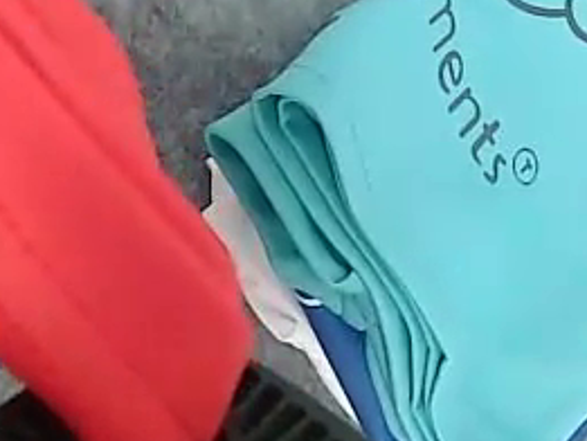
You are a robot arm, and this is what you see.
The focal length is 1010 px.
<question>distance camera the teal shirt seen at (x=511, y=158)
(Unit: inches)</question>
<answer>12.4</answer>
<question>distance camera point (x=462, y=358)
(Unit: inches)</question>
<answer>11.2</answer>
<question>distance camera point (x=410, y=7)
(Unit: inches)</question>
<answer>10.9</answer>
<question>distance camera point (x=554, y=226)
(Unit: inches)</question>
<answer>12.6</answer>
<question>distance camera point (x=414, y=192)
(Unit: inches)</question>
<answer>11.0</answer>
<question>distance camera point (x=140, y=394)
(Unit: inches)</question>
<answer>4.5</answer>
